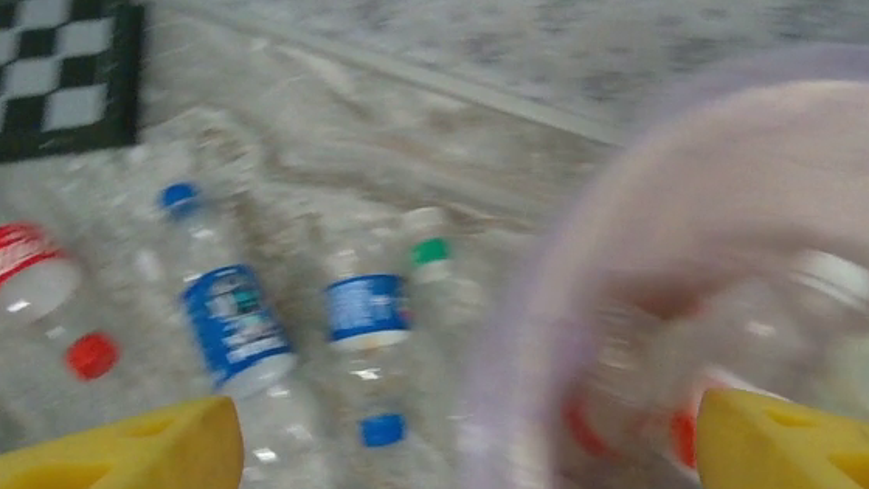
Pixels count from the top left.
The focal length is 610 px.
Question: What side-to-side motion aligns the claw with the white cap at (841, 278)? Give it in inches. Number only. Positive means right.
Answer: +6.7

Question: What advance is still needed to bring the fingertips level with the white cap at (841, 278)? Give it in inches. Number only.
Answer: 6.3

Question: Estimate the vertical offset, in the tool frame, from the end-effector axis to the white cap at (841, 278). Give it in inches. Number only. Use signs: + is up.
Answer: -3.1

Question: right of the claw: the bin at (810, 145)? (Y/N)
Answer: Y

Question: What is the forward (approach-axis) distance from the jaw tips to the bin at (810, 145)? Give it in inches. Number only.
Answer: 6.0

